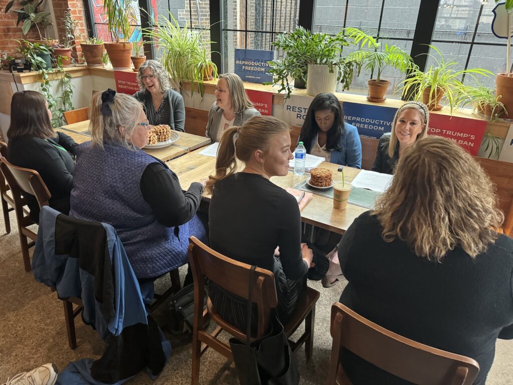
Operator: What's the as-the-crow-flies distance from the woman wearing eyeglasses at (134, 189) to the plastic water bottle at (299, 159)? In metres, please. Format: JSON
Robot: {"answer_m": 1.08}
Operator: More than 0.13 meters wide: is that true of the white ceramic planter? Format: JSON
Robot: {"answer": true}
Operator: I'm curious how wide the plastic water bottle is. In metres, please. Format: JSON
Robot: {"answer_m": 0.07}
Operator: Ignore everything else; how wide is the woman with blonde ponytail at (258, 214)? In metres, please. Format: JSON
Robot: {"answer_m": 0.39}
